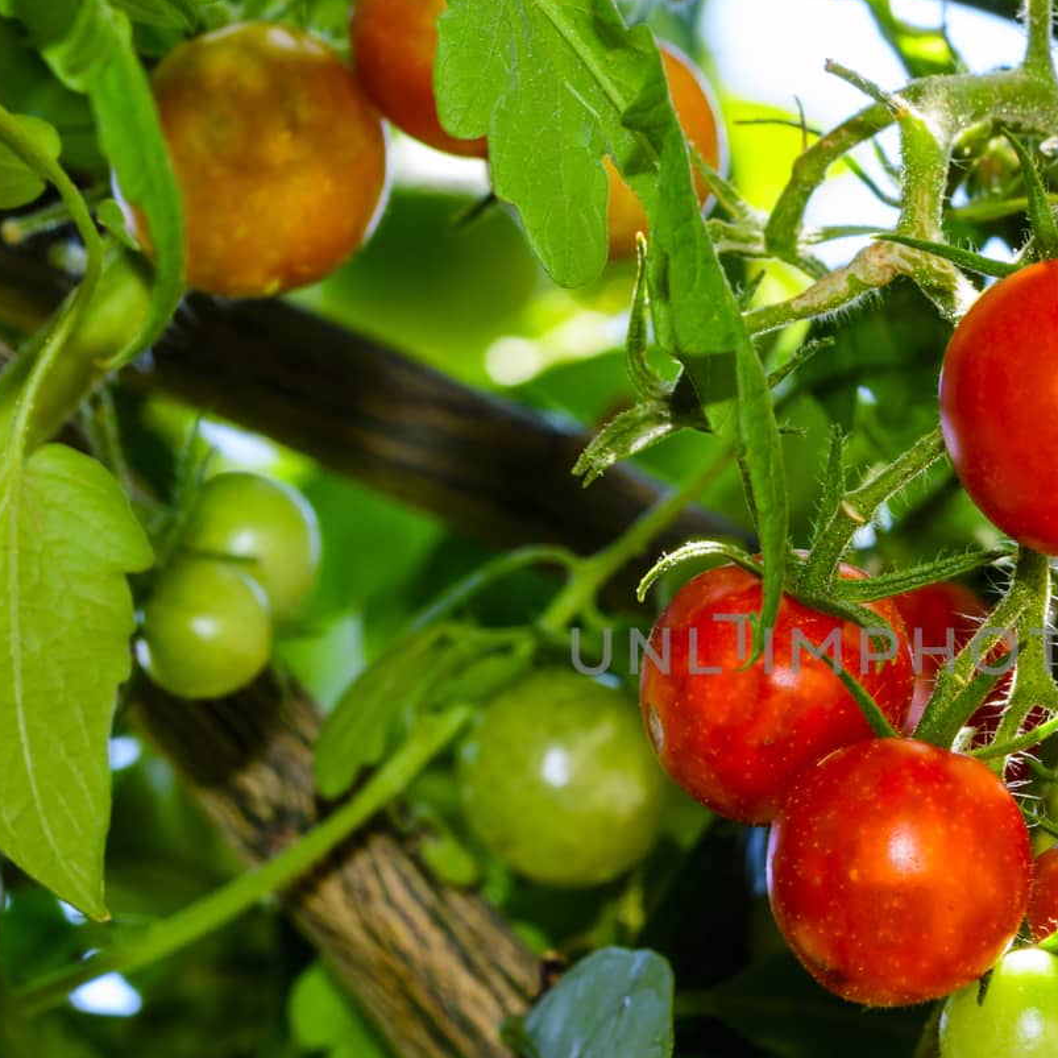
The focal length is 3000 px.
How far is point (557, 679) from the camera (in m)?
0.434
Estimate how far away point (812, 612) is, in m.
0.276
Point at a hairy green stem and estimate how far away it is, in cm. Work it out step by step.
Position in the image: (261, 876)
Opposite edges: (25, 1011), (472, 716)
Size in pixels = √((472 - 25)² + (1011 - 716)²) = 536 px
Physical size ≈ 7.6 cm
Depth = focal length · physical size / size in pixels = 3000 · 7.6 / 536 = 42.5 cm
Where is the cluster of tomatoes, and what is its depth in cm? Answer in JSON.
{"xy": [944, 824], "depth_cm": 26.5}
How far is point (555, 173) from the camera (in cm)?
28.3
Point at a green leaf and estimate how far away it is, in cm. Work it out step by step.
Position in the image: (36, 662)
Opposite edges: (36, 876), (44, 447)
Size in pixels = √((44 - 36)² + (876 - 447)²) = 429 px
Physical size ≈ 4.3 cm
Depth = focal length · physical size / size in pixels = 3000 · 4.3 / 429 = 30.1 cm
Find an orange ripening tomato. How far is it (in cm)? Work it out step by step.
Position in the image: (268, 157)
Opposite edges: (247, 23), (289, 289)
Size in pixels = √((289 - 247)² + (289 - 23)²) = 269 px
Physical size ≈ 3.2 cm
Depth = focal length · physical size / size in pixels = 3000 · 3.2 / 269 = 35.7 cm
